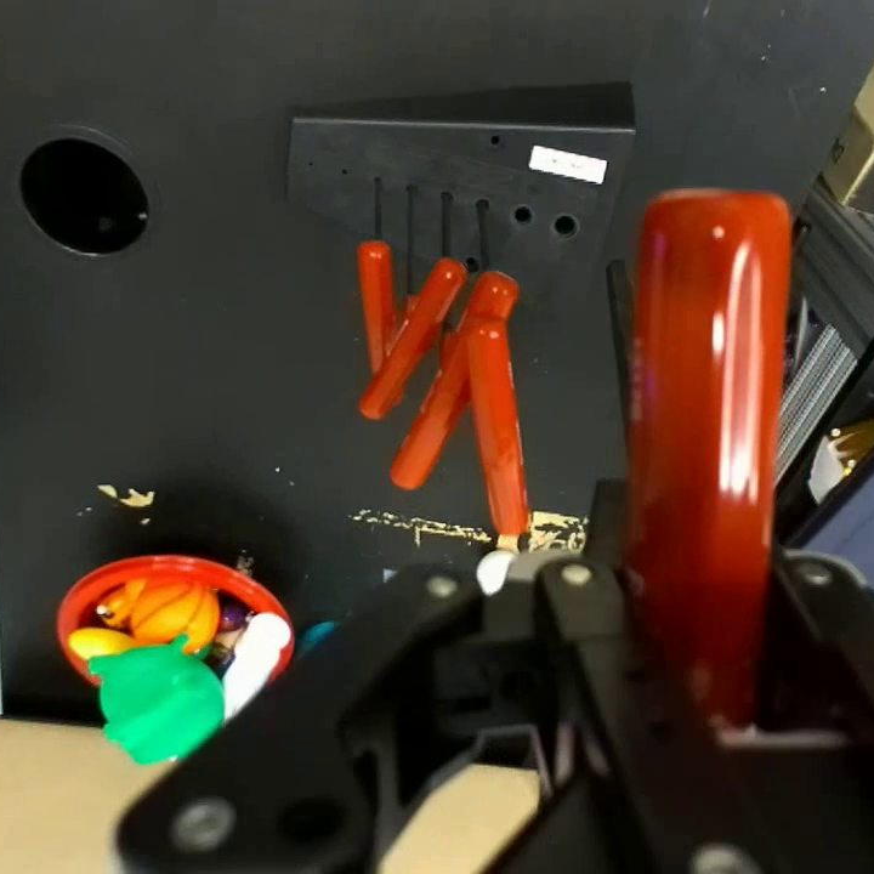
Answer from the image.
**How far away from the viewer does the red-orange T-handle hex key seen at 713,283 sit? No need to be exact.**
Roughly 120 millimetres.

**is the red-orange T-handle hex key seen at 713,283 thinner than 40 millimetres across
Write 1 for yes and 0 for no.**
1

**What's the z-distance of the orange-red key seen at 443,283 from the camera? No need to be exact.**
Roughly 347 millimetres.

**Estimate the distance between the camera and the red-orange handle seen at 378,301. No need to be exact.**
Roughly 370 millimetres.

